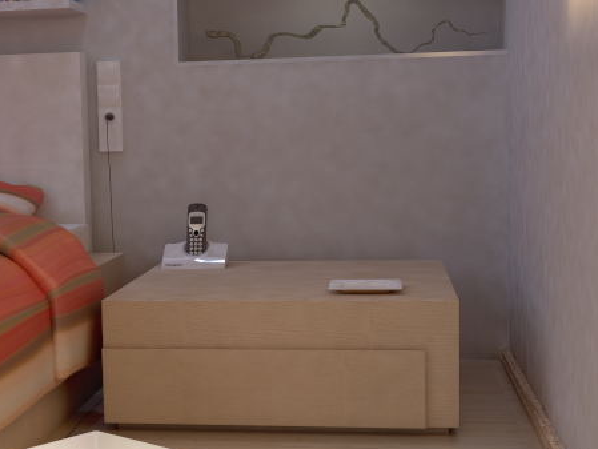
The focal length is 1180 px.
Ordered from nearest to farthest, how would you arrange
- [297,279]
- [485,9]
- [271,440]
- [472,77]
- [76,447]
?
[76,447] → [271,440] → [297,279] → [472,77] → [485,9]

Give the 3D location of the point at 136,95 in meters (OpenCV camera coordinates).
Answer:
(-0.52, -0.41, 3.77)

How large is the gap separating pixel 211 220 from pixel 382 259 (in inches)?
21.9

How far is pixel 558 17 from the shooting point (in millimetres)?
2642

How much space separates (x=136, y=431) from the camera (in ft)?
9.50

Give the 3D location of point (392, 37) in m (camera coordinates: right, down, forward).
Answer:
(0.30, -0.62, 4.00)

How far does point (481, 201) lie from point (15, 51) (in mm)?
1559

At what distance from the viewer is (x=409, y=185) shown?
373 centimetres

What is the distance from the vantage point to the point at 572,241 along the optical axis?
97.3 inches

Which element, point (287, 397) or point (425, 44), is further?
point (425, 44)

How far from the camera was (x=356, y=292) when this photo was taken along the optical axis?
9.65 feet

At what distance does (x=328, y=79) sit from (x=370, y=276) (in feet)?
2.48

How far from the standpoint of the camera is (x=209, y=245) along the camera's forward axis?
3573mm

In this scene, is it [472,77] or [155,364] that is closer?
[155,364]

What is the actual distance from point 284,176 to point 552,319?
1.23m

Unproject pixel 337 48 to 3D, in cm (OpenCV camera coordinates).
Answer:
(13, -59, 401)

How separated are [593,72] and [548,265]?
0.72 m

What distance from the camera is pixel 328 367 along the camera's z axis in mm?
2836

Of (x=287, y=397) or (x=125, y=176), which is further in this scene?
(x=125, y=176)

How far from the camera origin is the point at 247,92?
12.3ft

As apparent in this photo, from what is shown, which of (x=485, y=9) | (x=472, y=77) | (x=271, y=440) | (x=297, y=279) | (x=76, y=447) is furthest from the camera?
(x=485, y=9)

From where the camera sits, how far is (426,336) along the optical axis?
9.27 ft

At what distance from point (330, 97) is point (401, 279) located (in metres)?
0.77
